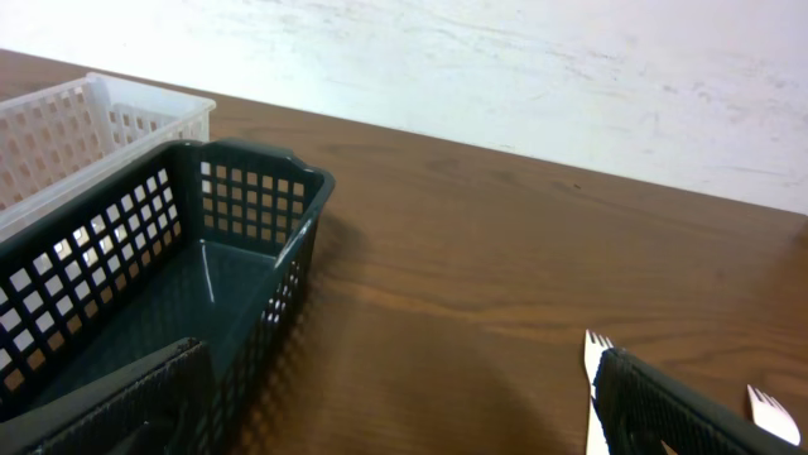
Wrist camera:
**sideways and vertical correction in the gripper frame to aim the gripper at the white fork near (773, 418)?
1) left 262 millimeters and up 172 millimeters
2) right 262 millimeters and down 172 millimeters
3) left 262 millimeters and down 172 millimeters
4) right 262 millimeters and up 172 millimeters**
2) right 262 millimeters and down 172 millimeters

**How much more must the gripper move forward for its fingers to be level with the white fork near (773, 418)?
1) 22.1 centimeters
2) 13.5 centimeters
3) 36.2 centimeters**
2) 13.5 centimeters

